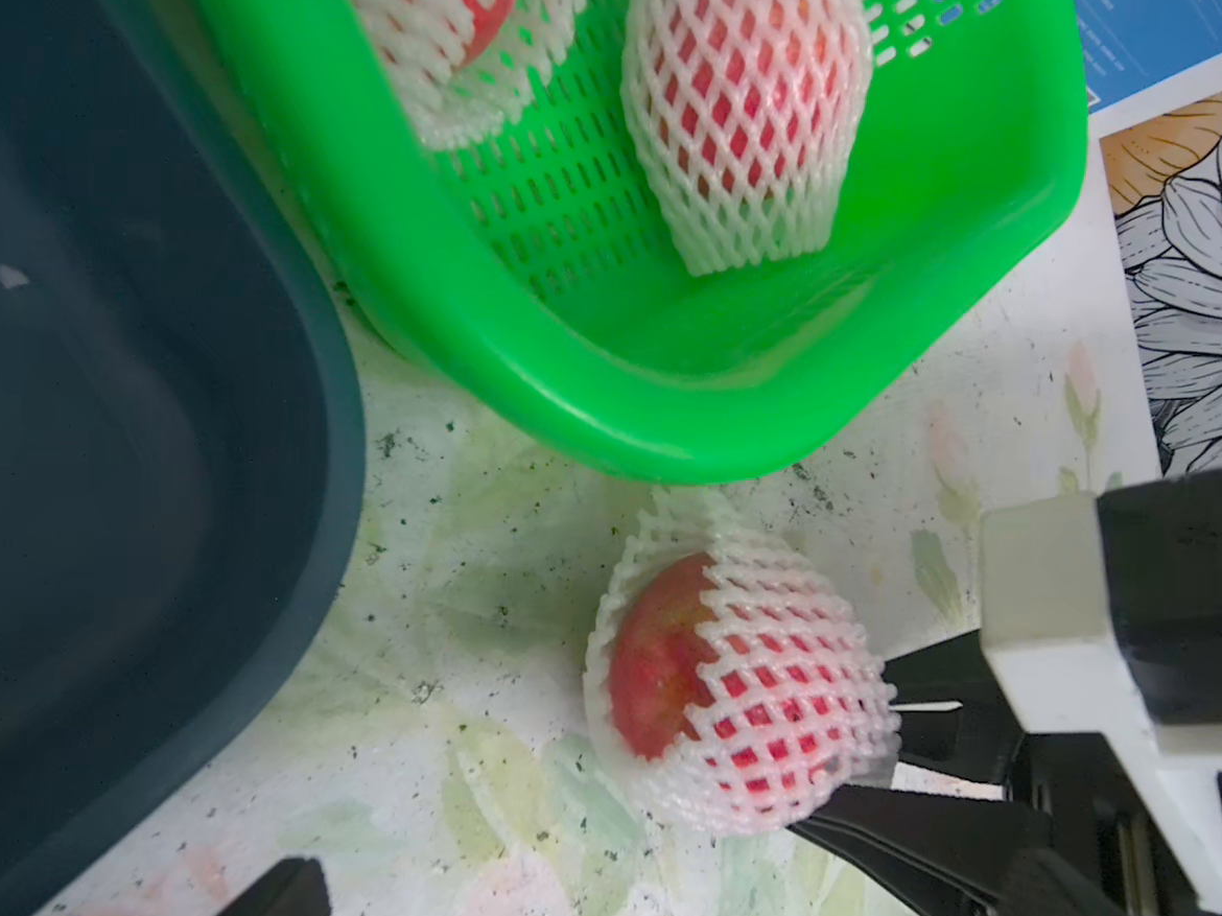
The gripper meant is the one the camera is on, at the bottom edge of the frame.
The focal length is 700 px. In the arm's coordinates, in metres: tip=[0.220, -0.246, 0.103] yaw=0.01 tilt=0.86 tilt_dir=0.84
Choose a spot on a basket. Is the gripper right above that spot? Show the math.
Basket: at (747, 394)
Where the gripper would land: (426, 767)
Gap right in the picture ≈ 0.020 m
Gap up in the picture ≈ 0.071 m
Picture right, in the arm's axes = (cos(yaw), sin(yaw)) = (cos(0.01), sin(0.01)) = (1.000, 0.010)
Picture up, in the arm's axes = (-sin(yaw), cos(yaw)) = (-0.010, 1.000)
Move = gap right × picture right + gap up × picture up = 0.020 × (1.000, 0.010) + 0.071 × (-0.010, 1.000) = (0.019, 0.071) m
New position = tip + move = (0.220, -0.246) + (0.019, 0.071) = (0.239, -0.175) m
Distance to move = √(0.019² + 0.071²) = 0.073 m
Lined up (within 0.02 m)? 0.073 ≥ 0.02, so no
